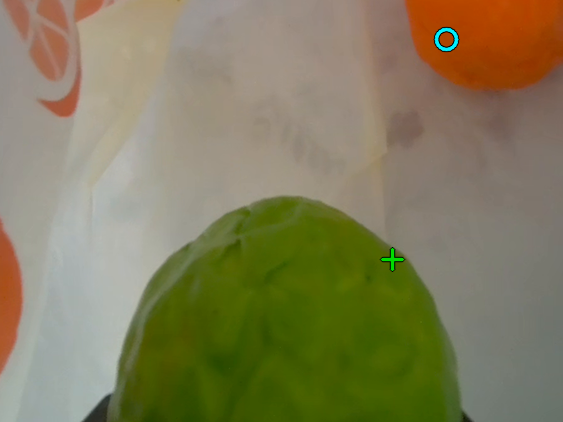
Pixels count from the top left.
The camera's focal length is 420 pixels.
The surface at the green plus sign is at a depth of 3.1 inches.
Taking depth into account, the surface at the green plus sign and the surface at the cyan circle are 3.9 inches apart.
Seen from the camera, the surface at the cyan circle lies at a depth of 5.7 inches.
